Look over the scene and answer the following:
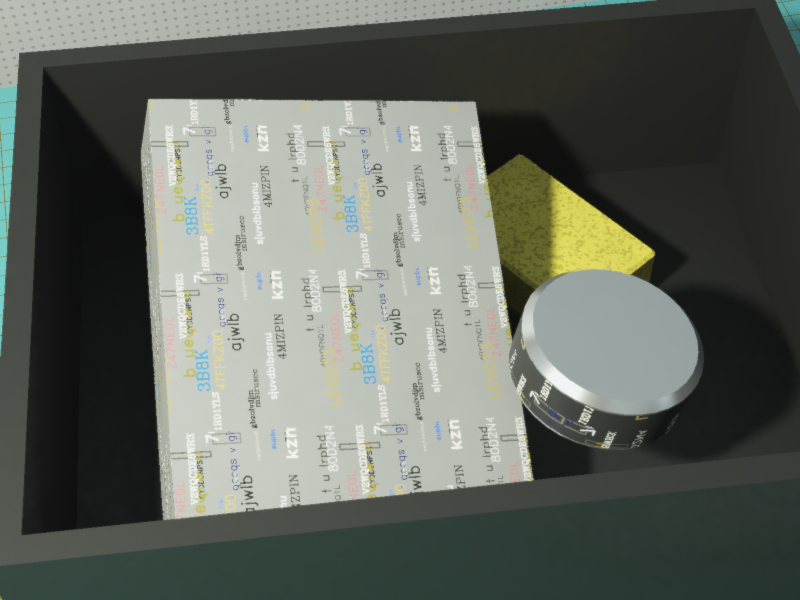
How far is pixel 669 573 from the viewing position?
63.4cm

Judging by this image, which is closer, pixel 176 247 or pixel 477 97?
pixel 176 247

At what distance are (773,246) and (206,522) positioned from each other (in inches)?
14.32

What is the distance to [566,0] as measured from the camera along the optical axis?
1.271 meters

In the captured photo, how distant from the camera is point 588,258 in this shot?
0.761m

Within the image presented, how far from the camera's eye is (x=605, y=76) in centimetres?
79.3

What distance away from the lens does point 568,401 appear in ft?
2.069

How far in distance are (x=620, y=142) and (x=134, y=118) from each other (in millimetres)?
277

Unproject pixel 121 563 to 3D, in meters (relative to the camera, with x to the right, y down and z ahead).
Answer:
(-0.110, 0.104, 0.569)

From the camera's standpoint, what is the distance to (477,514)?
1.882 feet

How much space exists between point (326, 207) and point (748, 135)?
10.23 inches

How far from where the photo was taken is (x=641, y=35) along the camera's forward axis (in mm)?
773

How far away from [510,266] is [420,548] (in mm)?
213

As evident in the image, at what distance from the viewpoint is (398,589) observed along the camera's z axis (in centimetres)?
61.4

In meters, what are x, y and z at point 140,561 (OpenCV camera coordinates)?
(-0.102, 0.103, 0.569)

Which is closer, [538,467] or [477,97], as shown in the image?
[538,467]

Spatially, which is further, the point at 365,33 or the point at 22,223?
the point at 365,33

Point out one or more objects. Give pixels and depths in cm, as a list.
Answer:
- box (324,304): 66.4 cm
